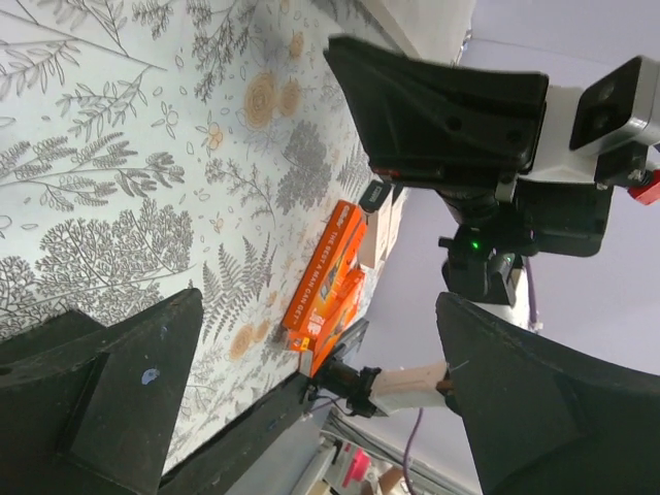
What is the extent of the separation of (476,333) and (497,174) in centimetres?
15.7

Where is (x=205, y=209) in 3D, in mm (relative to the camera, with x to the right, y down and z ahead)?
(-80, -28, 278)

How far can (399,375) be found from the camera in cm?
68.6

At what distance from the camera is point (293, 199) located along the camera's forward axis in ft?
1.301

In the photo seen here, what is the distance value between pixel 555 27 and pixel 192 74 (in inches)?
32.53

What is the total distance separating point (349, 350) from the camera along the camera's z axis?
0.986 m

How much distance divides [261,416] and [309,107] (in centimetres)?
42.6

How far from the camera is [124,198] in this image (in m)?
0.212

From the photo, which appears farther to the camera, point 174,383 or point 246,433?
point 246,433

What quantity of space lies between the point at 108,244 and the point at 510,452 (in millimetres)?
205

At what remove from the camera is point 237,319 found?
1.265 ft

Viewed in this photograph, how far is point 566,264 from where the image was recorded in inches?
35.14

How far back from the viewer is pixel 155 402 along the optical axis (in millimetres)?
111

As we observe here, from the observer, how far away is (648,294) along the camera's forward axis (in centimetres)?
84.5

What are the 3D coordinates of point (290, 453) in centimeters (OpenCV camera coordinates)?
(-6.5, 41.7, 83.0)

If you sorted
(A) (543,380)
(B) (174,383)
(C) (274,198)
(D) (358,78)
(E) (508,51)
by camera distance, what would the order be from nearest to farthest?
(A) (543,380) < (B) (174,383) < (D) (358,78) < (C) (274,198) < (E) (508,51)

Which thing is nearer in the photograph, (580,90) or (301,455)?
(580,90)
